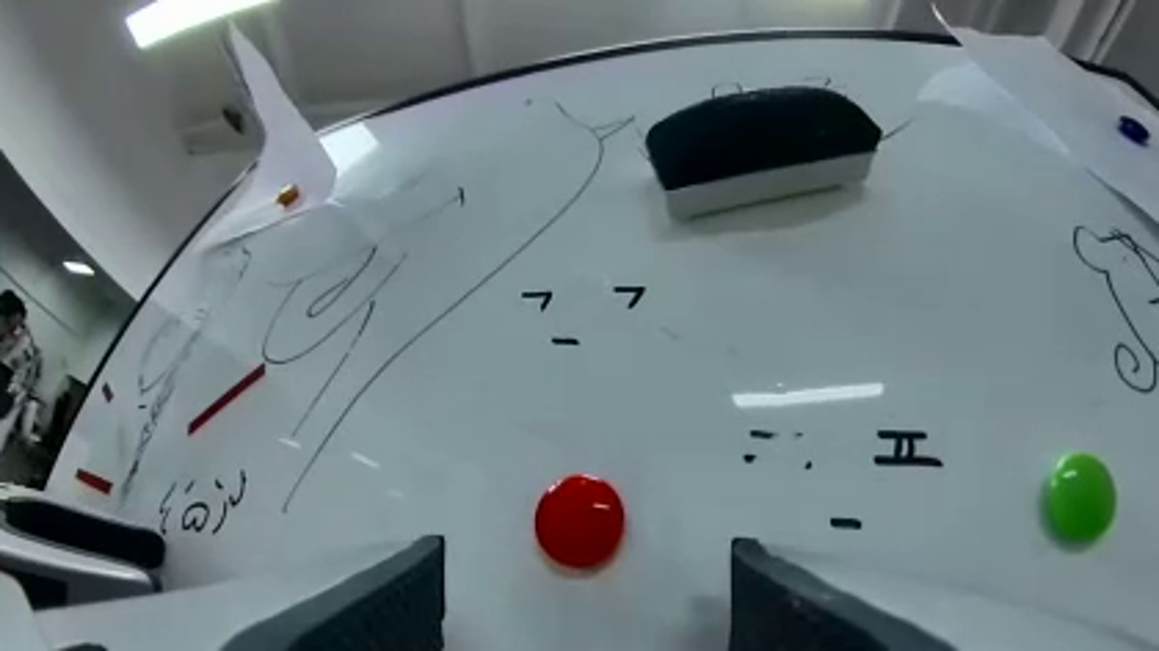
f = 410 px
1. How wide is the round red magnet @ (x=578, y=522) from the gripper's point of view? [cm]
3.1 centimetres.
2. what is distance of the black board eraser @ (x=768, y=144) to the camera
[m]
0.181 metres.
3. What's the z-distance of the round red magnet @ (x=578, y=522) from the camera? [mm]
130 millimetres.
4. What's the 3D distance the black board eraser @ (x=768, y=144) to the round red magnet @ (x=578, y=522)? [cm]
18.5 centimetres.
